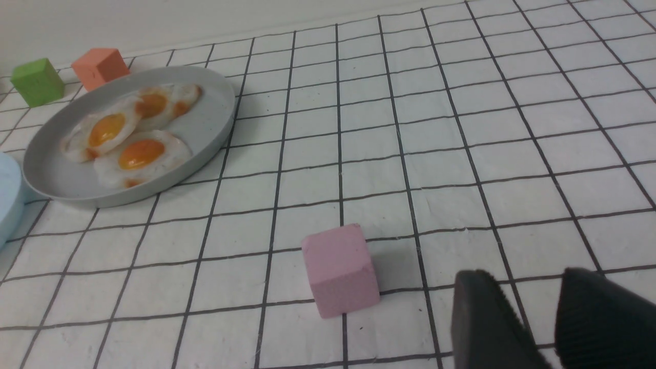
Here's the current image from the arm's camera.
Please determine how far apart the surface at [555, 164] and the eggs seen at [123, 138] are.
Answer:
Close to 34.4 cm.
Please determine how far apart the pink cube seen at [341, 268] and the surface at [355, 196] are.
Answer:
Close to 9.6 cm.
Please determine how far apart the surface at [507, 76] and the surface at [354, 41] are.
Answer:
Close to 16.8 cm.
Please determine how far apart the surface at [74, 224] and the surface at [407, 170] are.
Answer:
Close to 25.7 cm.
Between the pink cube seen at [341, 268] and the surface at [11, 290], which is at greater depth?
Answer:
The surface at [11, 290] is further.
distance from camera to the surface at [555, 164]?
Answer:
Estimated at 32.0 cm.
